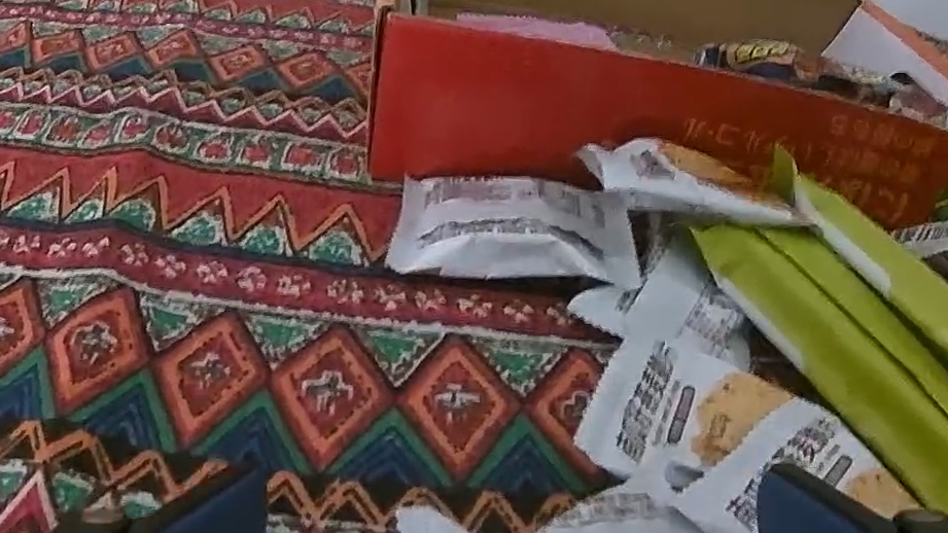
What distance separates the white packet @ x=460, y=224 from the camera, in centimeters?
25.5
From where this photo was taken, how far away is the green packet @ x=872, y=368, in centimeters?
22.2
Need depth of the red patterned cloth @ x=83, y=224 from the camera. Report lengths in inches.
9.4
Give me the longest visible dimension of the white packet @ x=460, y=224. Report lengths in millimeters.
81
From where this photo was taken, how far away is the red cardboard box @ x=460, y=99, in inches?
10.8
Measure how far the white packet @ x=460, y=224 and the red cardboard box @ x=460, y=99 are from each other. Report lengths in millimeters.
51
